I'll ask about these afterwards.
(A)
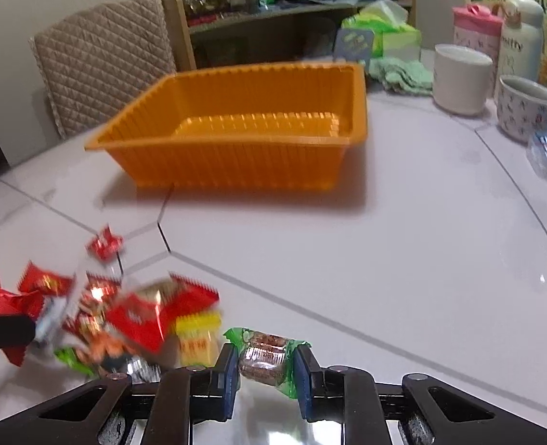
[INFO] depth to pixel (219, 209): 13.2 inches.
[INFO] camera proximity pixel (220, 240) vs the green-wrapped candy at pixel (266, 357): The green-wrapped candy at pixel (266, 357).
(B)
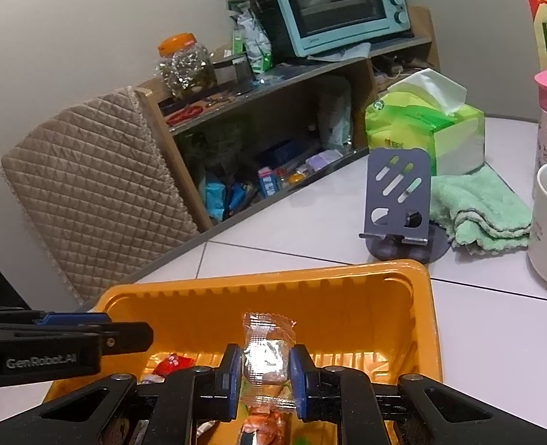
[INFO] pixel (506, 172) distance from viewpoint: 15.4 inches.
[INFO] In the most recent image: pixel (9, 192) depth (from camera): 38.7 inches.
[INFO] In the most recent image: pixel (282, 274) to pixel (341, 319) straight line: 2.1 inches.
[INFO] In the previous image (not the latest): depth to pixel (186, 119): 19.5 inches.
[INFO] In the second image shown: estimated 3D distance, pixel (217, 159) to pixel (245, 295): 39.1 inches.
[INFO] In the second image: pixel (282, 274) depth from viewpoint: 10.0 inches.
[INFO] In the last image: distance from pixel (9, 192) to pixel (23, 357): 46.7 inches.
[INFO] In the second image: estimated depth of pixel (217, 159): 47.4 inches.
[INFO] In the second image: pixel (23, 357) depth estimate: 4.4 inches.
